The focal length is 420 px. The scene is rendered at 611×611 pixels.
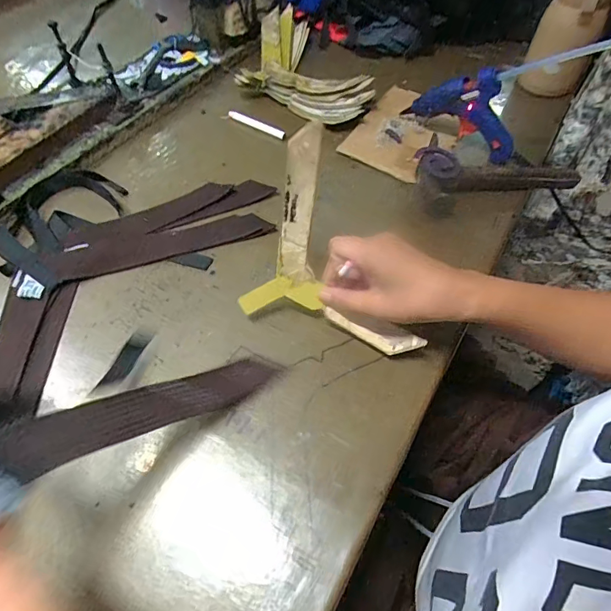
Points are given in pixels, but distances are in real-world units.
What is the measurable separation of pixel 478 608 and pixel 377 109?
1.816 feet

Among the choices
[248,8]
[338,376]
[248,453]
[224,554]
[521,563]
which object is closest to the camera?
[521,563]

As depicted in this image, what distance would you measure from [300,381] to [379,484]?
0.341 ft

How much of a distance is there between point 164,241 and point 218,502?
26.6 centimetres

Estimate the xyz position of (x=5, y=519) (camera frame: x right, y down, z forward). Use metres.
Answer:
(-0.149, 0.107, 0.210)

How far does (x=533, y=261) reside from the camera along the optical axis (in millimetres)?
649

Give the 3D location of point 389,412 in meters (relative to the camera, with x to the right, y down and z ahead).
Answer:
(0.070, 0.089, 0.351)

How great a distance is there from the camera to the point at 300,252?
1.223 ft

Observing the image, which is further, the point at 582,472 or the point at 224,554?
the point at 224,554

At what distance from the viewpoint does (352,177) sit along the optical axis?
0.515 metres

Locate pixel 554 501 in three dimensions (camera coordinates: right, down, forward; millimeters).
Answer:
(136, 107, 229)

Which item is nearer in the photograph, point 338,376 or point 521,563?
point 521,563

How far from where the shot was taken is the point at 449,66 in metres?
0.717

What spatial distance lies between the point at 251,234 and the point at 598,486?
35.7 cm

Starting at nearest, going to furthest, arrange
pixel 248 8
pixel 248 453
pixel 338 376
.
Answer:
pixel 248 453
pixel 338 376
pixel 248 8

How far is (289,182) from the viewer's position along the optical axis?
0.355m

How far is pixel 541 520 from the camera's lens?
0.229 m

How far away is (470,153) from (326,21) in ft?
1.131

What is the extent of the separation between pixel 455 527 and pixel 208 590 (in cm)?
20.3

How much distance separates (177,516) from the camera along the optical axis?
31.2 cm

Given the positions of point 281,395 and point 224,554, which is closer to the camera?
point 224,554

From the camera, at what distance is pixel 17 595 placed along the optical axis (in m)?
0.174

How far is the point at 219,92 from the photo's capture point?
589 millimetres
